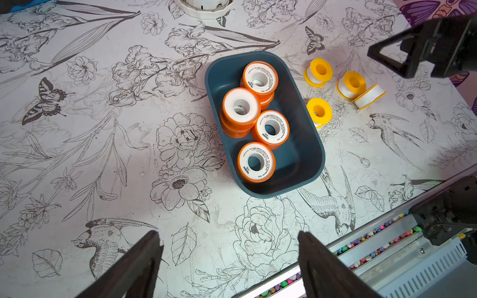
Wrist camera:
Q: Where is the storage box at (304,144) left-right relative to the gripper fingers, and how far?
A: right: 141 mm
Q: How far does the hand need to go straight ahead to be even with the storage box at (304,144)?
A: 223 mm
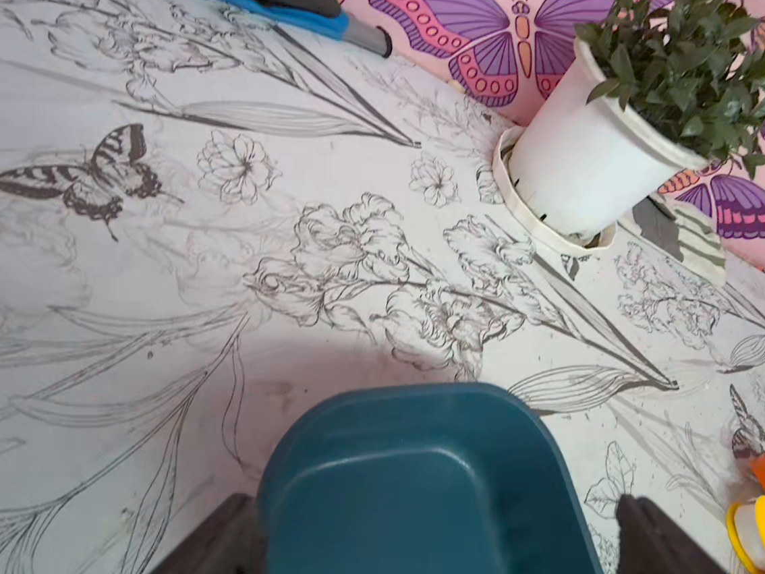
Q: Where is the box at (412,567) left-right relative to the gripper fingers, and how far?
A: left: 16 mm
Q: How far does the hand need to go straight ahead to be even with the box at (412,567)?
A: 87 mm
